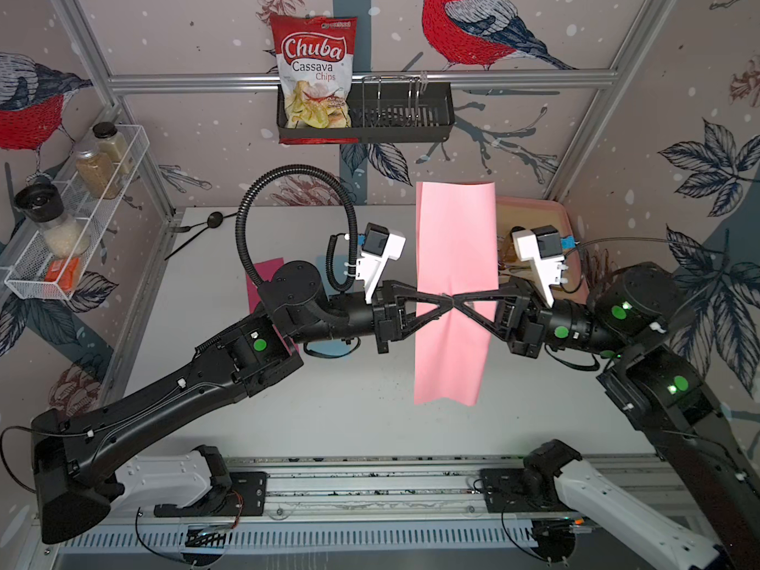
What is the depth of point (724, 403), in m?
0.717
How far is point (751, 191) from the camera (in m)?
0.663
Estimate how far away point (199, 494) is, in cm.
61.3
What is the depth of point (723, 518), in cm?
40.0
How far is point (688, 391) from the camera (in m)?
0.423
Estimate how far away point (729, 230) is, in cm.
70.2
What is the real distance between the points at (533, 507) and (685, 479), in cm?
37.9
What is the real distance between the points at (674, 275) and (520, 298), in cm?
58.2
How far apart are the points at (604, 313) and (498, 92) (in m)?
0.752
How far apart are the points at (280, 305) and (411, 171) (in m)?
0.879
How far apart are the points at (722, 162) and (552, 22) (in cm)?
43.8
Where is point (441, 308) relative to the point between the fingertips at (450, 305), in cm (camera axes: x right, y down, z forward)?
-1.2, 0.3, -0.1
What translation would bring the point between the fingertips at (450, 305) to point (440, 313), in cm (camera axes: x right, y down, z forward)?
-1.2, 1.0, 0.2
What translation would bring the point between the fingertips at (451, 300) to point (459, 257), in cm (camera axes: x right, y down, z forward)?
0.2, -5.7, -2.8
